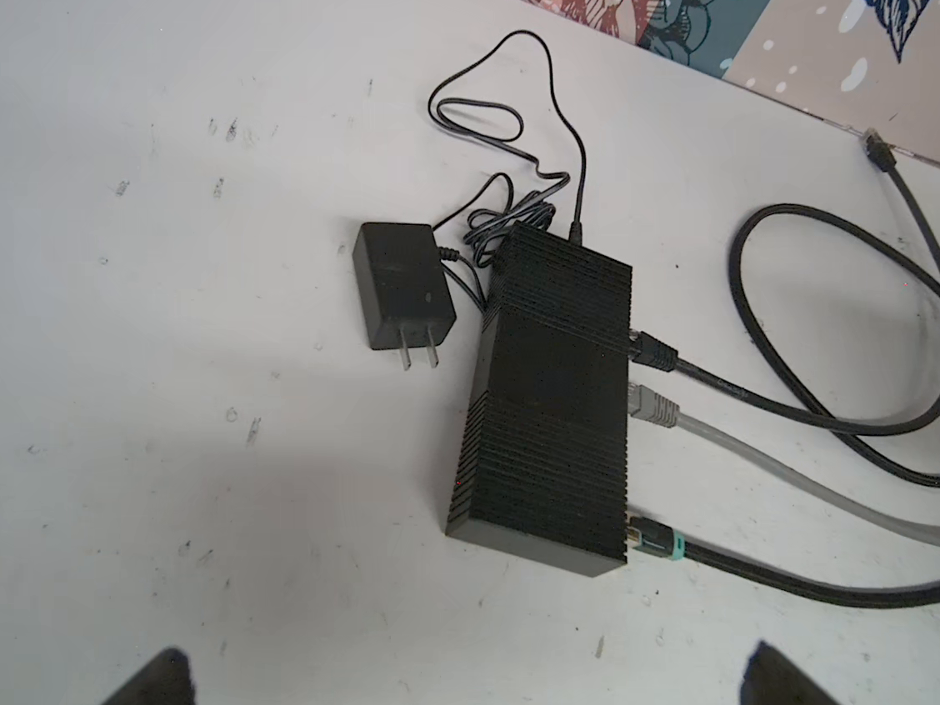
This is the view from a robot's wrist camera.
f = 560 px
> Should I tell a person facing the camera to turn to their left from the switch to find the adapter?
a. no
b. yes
a
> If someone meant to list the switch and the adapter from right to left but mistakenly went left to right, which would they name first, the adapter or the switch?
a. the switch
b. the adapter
b
